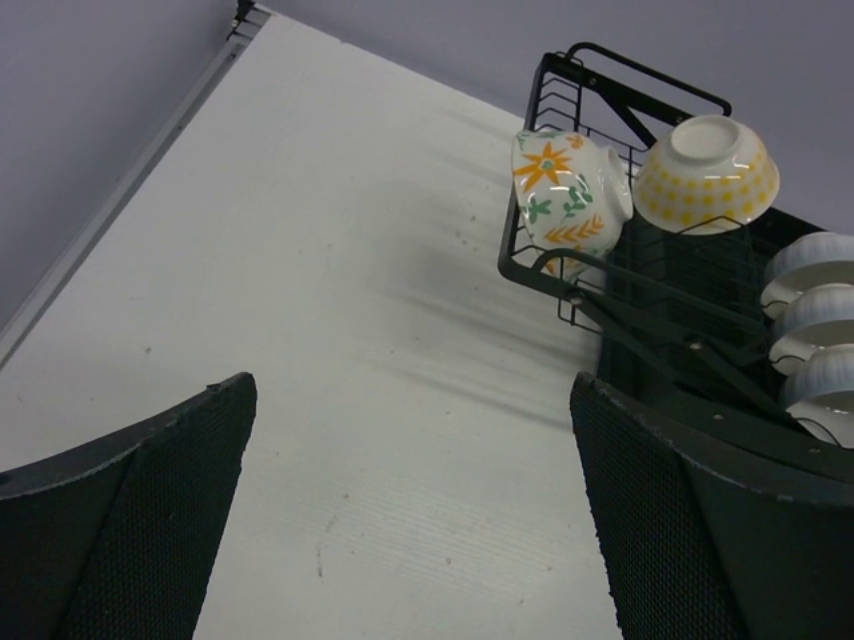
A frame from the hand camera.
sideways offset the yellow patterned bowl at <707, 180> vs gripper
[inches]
Right by 9.1 inches.
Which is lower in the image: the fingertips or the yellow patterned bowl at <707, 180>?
The fingertips.
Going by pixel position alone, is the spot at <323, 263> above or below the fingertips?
Above.
